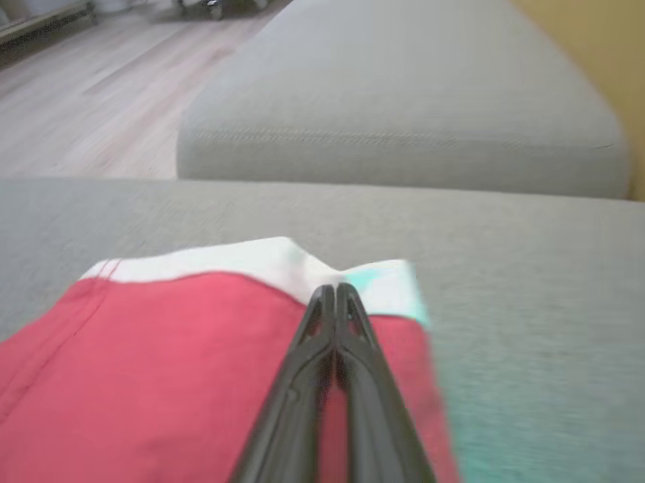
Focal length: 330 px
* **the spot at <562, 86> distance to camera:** 41 centimeters
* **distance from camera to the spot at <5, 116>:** 134 centimeters
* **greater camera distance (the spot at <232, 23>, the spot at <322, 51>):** the spot at <232, 23>
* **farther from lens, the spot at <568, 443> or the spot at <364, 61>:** the spot at <364, 61>
